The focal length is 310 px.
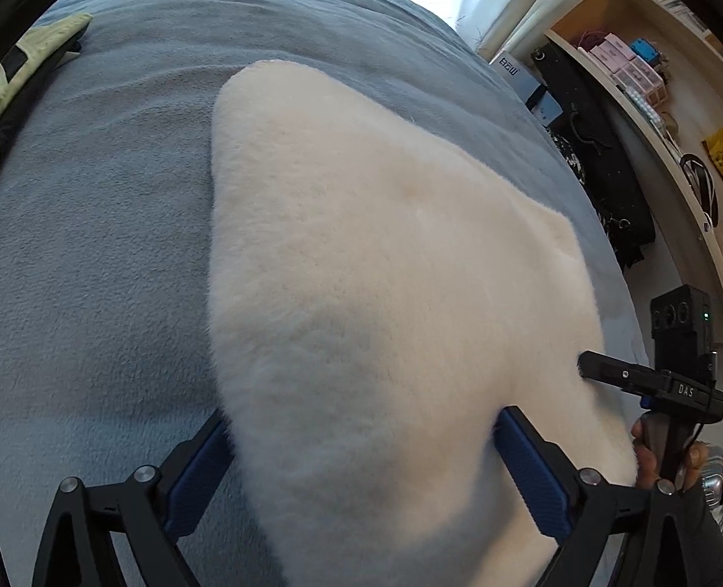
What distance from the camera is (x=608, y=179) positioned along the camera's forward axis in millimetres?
668

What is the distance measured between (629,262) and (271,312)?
1206 mm

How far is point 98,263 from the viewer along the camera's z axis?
11.5 centimetres

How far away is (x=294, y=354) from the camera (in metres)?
0.099

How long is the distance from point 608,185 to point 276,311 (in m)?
1.010

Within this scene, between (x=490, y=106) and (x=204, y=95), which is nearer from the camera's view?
(x=204, y=95)

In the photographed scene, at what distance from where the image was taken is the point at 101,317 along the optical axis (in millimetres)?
108

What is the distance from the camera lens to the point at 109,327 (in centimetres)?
10.8

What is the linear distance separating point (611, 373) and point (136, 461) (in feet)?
0.961

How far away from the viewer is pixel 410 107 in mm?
319

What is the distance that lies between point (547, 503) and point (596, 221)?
2.086 ft

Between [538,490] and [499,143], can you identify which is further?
[499,143]

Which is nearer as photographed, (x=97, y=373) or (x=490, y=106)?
(x=97, y=373)

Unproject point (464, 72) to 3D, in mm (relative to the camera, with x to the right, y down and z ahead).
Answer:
(194, -435, 473)

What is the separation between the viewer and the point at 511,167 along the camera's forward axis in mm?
379

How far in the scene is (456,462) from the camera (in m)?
0.104

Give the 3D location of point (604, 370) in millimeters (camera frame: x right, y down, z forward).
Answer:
(183, 53, 178)

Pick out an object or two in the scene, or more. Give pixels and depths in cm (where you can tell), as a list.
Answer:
- cream fluffy garment (387, 293)
- black bag (600, 156): 66.6 cm
- grey-blue bed cover (87, 262)
